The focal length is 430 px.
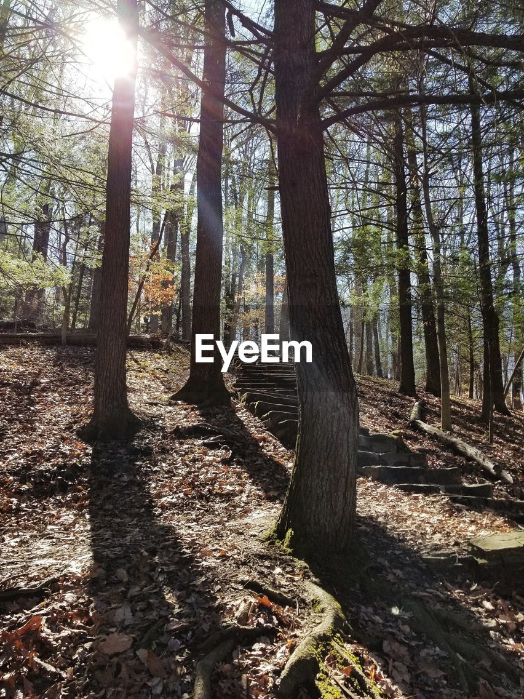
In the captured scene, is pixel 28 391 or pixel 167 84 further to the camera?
pixel 28 391

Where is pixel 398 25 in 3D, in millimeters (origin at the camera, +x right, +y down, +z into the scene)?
(1142, -2720, 3591)

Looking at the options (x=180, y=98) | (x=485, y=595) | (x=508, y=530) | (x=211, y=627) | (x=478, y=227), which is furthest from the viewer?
(x=478, y=227)

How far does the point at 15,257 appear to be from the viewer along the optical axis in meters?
10.9

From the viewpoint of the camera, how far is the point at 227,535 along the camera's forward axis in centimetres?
424

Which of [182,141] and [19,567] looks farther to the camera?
[182,141]

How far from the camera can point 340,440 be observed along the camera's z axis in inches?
148

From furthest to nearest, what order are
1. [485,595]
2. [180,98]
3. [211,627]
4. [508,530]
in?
[180,98]
[508,530]
[485,595]
[211,627]

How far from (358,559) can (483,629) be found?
41.9 inches

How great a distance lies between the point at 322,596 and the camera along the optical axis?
10.8 ft

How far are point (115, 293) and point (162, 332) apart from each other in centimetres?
1116

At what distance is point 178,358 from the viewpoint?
14083mm

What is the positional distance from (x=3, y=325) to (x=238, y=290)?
62.7 ft

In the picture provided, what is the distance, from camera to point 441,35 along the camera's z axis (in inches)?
129

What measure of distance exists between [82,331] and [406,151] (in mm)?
13725

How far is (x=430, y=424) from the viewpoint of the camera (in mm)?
11000

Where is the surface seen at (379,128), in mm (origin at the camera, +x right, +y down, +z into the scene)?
(1407, -2662, 5144)

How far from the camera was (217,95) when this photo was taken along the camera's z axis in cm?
425

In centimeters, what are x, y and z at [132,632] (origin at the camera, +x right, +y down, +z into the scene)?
(-87, 190, 286)

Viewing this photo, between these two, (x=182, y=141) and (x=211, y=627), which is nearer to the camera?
(x=211, y=627)

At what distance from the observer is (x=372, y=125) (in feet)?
17.4

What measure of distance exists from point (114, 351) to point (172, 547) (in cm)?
365

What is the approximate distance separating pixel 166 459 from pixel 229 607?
10.7 feet
